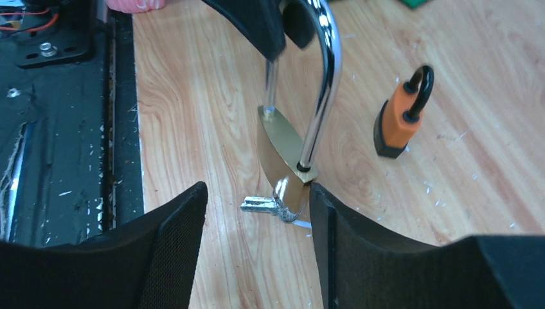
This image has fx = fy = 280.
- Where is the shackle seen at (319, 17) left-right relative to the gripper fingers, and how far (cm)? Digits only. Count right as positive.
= 2.1
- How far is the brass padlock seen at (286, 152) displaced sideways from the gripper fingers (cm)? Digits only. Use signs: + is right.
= 1.5
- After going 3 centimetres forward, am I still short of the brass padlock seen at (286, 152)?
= No
